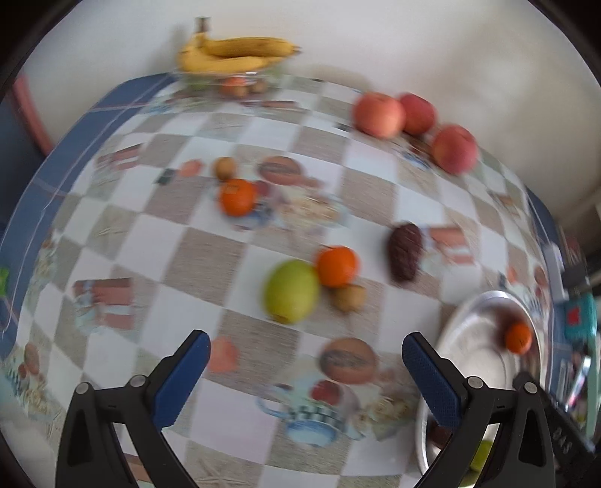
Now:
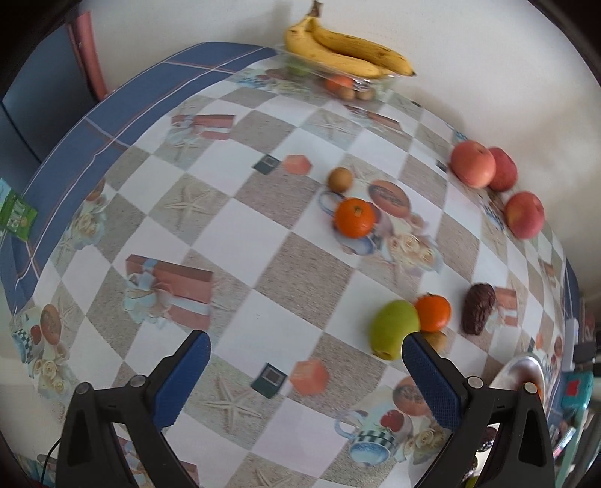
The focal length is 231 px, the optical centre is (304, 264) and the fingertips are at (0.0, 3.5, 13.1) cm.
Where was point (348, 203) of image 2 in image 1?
[227, 186]
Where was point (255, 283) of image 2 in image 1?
[161, 278]
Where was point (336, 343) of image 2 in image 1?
[239, 317]
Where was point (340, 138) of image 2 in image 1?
[230, 133]
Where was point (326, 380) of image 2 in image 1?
[236, 356]
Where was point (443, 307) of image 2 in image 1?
[342, 255]
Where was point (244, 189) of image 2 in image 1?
[150, 203]
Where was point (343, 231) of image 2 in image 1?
[229, 212]
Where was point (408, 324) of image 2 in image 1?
[294, 281]
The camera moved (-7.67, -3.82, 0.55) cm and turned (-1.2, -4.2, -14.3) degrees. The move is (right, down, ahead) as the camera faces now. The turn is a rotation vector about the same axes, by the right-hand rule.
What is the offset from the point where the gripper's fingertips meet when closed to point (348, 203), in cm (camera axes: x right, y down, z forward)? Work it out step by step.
Same point in image 1: (227, 186)
Lens distortion: too large to triangulate
Depth ≈ 19.5 cm
Right of the camera ≈ 3.9 cm
Down from the camera ≈ -5.3 cm
From the fingertips = (right, down, depth) - fingertips = (3.9, -5.3, 19.5) - (0.0, 3.5, 13.1) = (3.9, -8.8, 6.4) cm
Between the fingers? no
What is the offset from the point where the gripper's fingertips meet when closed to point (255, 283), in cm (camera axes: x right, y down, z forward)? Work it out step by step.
Same point in image 1: (161, 278)
Lens distortion: too large to triangulate
Depth ≈ 18.9 cm
Right of the camera = (x - centre x) · depth / focal length = (255 - 304) · 18.9 / 231 = -4.0 cm
Down from the camera = (y - centre y) · depth / focal length = (283 - 264) · 18.9 / 231 = 1.6 cm
From the fingertips = (right, down, depth) - fingertips = (-4.0, 1.6, 18.9) - (0.0, 3.5, 13.1) = (-4.0, -1.9, 5.8) cm
Between the fingers? no
